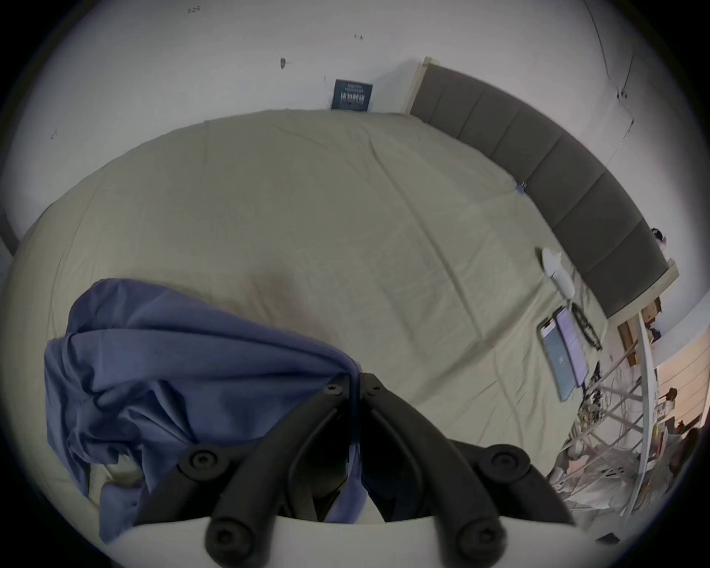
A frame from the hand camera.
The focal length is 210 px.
[INFO] measured depth of pixel (x=389, y=373): 0.175 meters
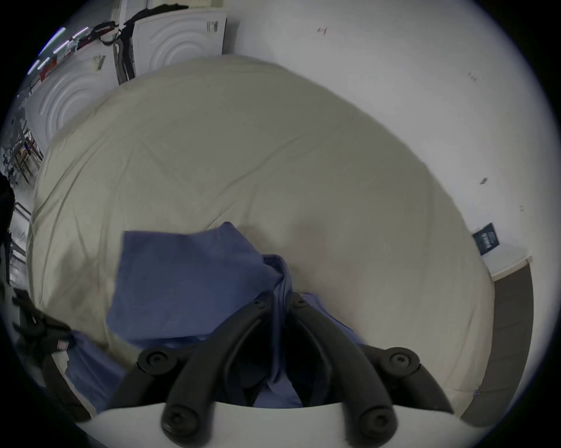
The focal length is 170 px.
[INFO] measured depth of pixel (x=338, y=129): 0.333 meters
